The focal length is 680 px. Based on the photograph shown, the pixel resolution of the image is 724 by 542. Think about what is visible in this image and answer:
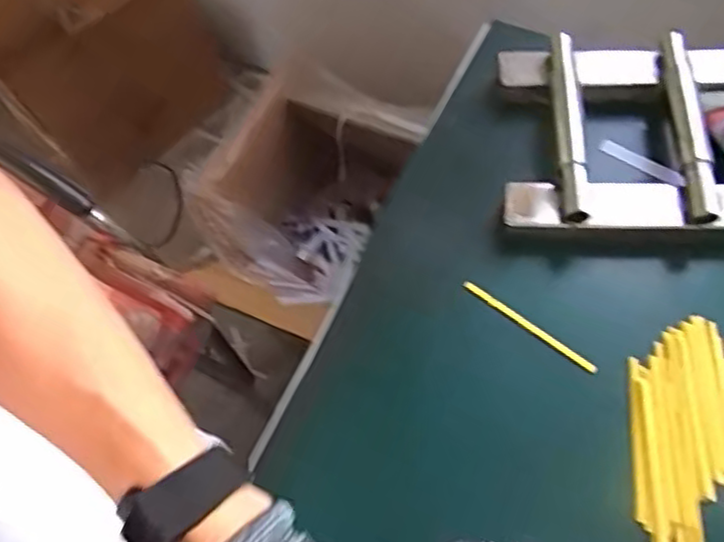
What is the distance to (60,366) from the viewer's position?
0.936ft

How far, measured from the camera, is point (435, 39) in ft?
4.546

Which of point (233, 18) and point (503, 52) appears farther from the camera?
point (233, 18)

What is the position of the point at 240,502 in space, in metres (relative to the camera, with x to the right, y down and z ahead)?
(-0.053, 0.101, 0.299)

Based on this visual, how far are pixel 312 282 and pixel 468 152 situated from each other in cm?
52.7

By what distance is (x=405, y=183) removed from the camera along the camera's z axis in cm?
55.9

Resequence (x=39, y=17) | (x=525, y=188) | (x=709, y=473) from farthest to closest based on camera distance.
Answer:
1. (x=39, y=17)
2. (x=525, y=188)
3. (x=709, y=473)

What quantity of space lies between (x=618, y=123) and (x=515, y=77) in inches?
3.82

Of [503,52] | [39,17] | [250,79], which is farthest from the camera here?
[250,79]

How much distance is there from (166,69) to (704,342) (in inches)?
40.16

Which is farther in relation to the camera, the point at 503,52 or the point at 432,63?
the point at 432,63

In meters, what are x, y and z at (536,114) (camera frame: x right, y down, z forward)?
(0.149, -0.134, 0.579)

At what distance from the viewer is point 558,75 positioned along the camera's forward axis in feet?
1.810

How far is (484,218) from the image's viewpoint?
534 millimetres

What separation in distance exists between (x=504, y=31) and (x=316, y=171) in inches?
24.45

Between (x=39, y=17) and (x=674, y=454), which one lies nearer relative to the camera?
(x=674, y=454)

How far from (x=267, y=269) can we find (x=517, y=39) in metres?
0.561

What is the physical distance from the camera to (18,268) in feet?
0.962

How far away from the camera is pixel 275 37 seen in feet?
4.802

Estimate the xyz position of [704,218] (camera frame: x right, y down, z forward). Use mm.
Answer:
(246, -38, 483)

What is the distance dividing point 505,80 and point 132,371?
41.3 cm

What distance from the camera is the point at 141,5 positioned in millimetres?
1206

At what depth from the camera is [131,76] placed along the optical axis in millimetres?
1210
